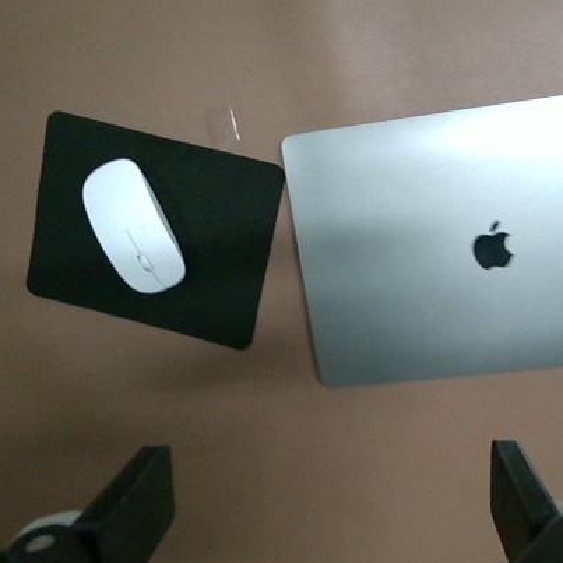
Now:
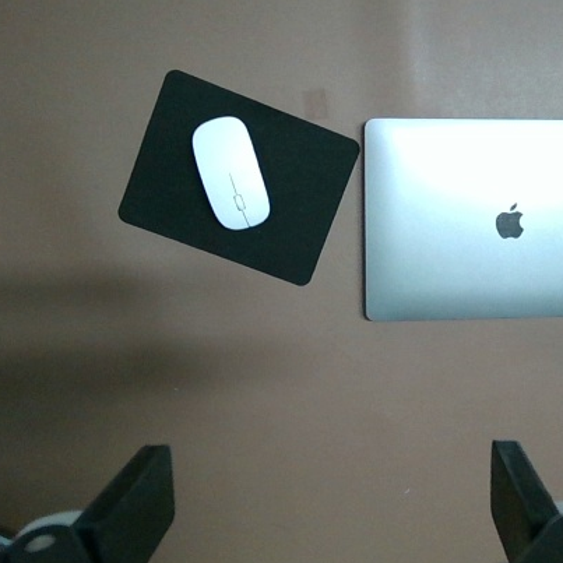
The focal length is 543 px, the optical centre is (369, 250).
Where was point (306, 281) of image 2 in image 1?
[247, 344]
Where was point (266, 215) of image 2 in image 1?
[182, 273]
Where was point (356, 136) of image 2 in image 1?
[277, 158]
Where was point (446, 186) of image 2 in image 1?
[400, 209]
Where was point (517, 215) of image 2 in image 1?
[501, 237]
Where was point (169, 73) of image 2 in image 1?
[51, 116]
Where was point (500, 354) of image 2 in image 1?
[505, 415]
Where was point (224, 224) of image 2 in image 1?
[136, 288]
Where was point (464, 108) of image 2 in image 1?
[412, 101]
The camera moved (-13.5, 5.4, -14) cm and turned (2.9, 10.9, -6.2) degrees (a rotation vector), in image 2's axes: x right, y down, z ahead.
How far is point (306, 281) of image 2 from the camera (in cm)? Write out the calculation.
Same point in image 1: (247, 344)
Lens distortion: small
With the camera's turn undone = (247, 344) rotated by (-2.9, -10.9, 6.2) degrees = (118, 359)
Shift in x = 118 - 306 = -188 px
Pixels from centre = 118 - 369 = -251 px
Depth = (focal length · move right - pixels from centre · move ahead) / shift = (543 · (-13.5) - (-251) · (-14)) / (-188) = (-7330.5 - 3514) / (-188) = -10844.5 / (-188) = 57.7 cm
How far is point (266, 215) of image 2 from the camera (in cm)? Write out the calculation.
Same point in image 1: (182, 273)
Lens distortion: small
With the camera's turn undone = (182, 273) rotated by (-2.9, -10.9, 6.2) degrees = (53, 276)
Shift in x = 53 - 266 = -213 px
Pixels from centre = 53 - 369 = -316 px
Depth = (focal length · move right - pixels from centre · move ahead) / shift = (543 · (-13.5) - (-316) · (-14)) / (-213) = (-7330.5 - 4424) / (-213) = -11754.5 / (-213) = 55.2 cm
